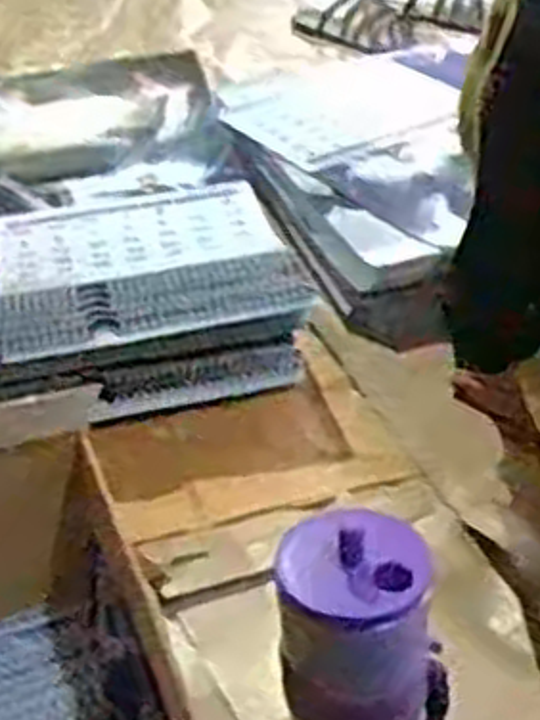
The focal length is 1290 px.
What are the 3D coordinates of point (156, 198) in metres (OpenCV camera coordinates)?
(-0.123, -0.175, 1.385)

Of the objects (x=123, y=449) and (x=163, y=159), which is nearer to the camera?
(x=123, y=449)

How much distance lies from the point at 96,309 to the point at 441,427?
0.344m

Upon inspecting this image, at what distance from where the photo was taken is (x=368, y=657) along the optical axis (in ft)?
2.316

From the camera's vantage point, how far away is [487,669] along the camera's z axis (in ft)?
2.977

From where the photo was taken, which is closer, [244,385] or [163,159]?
[244,385]

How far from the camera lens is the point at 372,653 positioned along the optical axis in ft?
2.312

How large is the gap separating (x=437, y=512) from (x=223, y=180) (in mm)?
483

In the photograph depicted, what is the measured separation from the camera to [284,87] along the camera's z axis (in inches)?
66.68

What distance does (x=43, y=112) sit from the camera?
157.4cm

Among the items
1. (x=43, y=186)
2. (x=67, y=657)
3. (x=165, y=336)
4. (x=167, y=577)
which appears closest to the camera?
(x=67, y=657)

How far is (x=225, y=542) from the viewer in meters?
1.035

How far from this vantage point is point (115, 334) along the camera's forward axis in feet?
3.629

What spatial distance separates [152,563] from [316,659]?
308 millimetres

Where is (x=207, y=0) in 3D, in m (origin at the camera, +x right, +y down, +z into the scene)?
(-0.103, -0.594, 2.112)

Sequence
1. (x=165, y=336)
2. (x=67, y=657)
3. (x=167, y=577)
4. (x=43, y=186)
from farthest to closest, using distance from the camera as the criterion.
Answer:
1. (x=43, y=186)
2. (x=165, y=336)
3. (x=167, y=577)
4. (x=67, y=657)

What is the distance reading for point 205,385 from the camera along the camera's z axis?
1.165 metres

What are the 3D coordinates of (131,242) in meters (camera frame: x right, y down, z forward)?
(-0.144, -0.122, 1.329)

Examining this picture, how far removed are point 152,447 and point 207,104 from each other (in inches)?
22.50

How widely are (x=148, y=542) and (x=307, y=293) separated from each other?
11.47 inches

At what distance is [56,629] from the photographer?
0.915 meters

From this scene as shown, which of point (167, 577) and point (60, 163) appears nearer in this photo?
point (167, 577)

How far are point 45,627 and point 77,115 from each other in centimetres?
81.8
